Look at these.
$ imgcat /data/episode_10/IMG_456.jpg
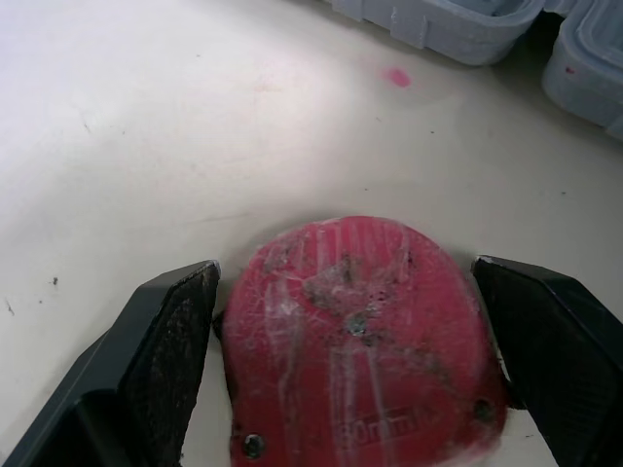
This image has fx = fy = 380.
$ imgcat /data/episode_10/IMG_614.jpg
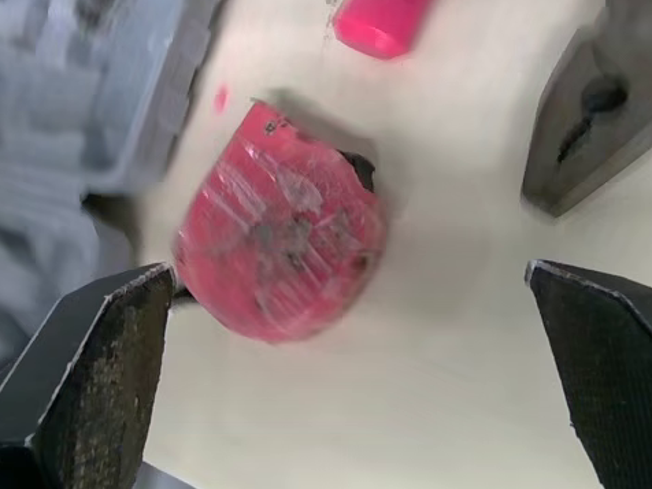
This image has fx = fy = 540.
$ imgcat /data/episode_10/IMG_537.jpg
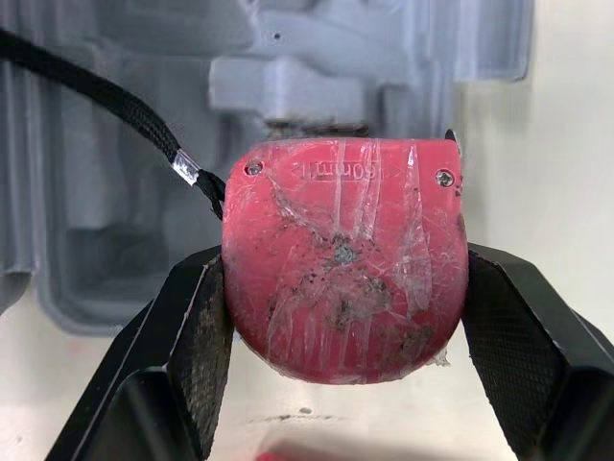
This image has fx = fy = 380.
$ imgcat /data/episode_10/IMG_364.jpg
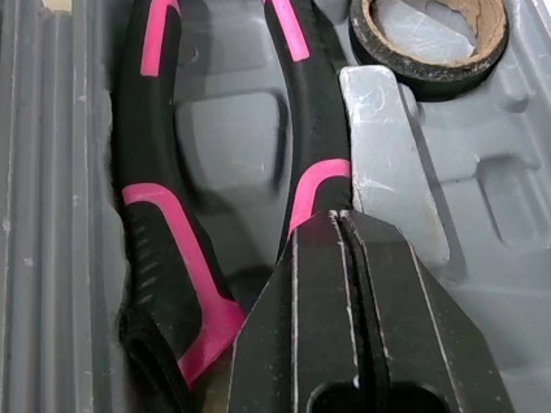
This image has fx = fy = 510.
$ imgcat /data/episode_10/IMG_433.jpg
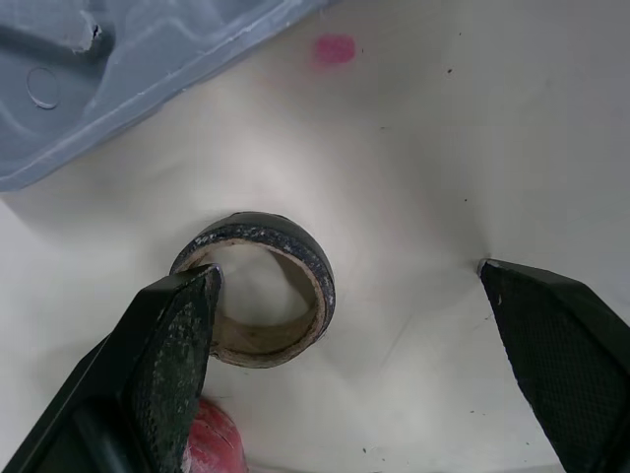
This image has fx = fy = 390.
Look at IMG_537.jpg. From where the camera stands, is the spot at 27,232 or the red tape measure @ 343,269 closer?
The red tape measure @ 343,269

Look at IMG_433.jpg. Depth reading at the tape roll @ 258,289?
Approx. 4.2 in

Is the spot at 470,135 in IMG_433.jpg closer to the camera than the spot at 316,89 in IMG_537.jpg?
Yes

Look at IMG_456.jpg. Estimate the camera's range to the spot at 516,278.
Approx. 3.1 in

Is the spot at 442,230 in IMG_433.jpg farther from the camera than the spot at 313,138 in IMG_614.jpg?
No

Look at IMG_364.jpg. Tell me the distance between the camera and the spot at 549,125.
Approx. 4.4 in

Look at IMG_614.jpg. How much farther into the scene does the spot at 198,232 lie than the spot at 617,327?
Approx. 3.3 in

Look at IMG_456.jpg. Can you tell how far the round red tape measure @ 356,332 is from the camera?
Approx. 3.1 in

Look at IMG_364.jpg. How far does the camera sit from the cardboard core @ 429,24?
Approx. 5.0 in

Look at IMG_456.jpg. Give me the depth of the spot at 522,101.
Approx. 4.7 in

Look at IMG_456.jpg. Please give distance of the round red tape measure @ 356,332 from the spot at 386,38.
Approx. 4.0 in

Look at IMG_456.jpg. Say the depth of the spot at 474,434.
Approx. 2.8 in

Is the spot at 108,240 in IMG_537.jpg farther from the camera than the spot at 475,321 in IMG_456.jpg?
Yes

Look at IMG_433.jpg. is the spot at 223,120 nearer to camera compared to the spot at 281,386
Yes

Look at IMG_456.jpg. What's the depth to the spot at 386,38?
Approx. 5.1 in

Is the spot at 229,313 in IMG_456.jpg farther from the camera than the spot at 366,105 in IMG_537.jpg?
No

